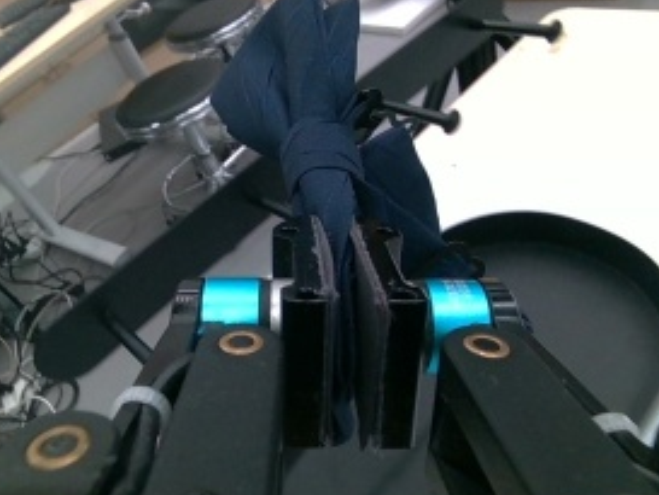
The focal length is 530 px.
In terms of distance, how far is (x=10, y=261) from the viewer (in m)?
1.696

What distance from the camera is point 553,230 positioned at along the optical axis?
354 millimetres

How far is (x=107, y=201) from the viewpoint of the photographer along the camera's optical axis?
182.3 cm

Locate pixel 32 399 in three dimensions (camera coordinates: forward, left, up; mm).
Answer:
(1217, 724, -372)

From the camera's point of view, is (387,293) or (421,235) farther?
(421,235)

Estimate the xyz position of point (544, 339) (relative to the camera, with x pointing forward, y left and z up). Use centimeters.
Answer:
(32.4, -12.6, -5.4)

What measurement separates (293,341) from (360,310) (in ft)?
0.050

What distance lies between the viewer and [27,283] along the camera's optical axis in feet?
5.229

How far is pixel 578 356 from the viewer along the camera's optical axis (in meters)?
0.312

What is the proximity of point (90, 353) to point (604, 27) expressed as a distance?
0.593 meters

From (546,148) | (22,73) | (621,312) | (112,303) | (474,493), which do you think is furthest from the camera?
(22,73)

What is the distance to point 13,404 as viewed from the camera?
122.6 cm

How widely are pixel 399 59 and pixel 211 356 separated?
177 mm

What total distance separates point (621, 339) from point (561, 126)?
207 millimetres

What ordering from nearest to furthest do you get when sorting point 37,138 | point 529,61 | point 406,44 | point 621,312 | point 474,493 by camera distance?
point 474,493 → point 406,44 → point 621,312 → point 529,61 → point 37,138

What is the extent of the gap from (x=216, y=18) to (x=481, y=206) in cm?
136.4

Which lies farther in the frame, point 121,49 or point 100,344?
point 121,49

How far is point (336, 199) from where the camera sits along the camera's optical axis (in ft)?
0.353

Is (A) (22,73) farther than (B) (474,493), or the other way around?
(A) (22,73)

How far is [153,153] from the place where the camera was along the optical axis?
196.6 centimetres

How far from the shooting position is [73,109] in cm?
163.8

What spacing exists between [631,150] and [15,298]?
156.6cm

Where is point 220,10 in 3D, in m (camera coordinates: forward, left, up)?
(1.551, 0.332, 0.720)
